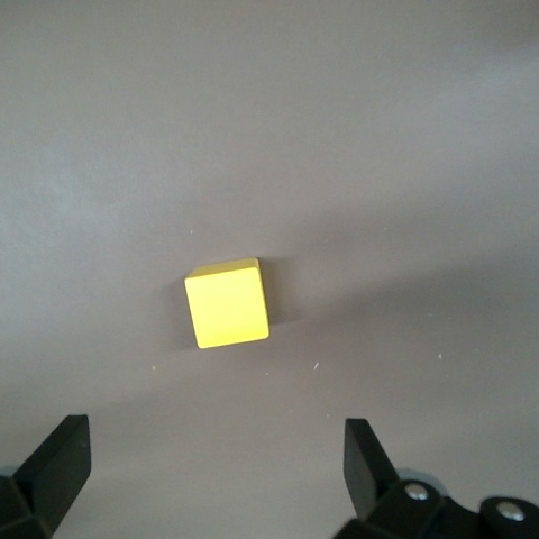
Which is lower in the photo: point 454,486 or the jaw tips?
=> In the photo, point 454,486 appears lower than the jaw tips.
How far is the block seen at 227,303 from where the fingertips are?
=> About 13.2 centimetres straight-line.
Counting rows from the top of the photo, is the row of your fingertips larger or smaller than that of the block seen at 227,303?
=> The row number is larger for the fingertips.
